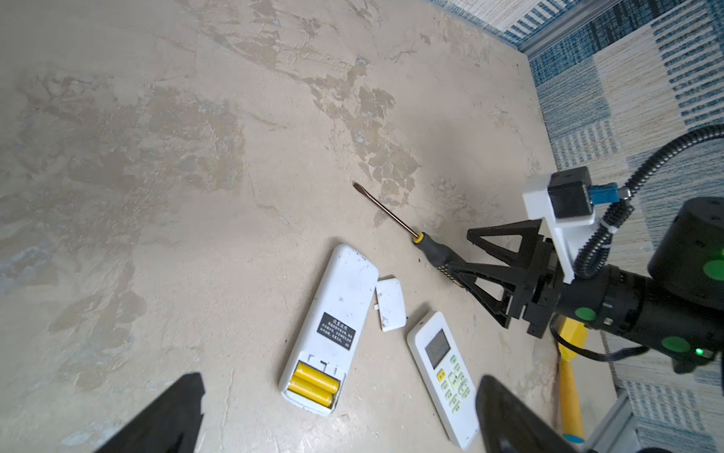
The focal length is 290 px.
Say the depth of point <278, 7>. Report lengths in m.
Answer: 0.306
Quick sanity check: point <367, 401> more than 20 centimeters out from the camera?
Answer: Yep.
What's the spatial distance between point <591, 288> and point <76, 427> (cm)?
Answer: 40.4
